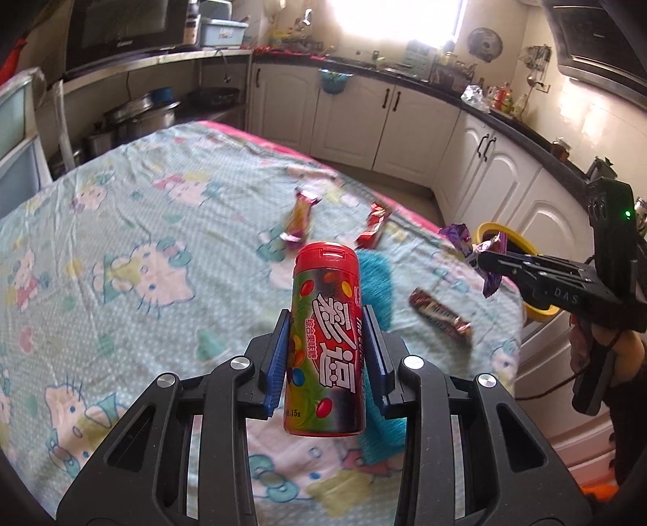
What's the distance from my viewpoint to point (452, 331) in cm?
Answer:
21.4
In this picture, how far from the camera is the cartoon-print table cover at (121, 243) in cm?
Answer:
21.8
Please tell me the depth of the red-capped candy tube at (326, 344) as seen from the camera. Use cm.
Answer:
9.5
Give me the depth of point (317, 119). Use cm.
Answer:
132.7
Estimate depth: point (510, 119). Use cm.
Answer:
72.5
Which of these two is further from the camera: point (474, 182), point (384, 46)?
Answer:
point (384, 46)
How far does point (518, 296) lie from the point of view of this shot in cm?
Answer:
27.0
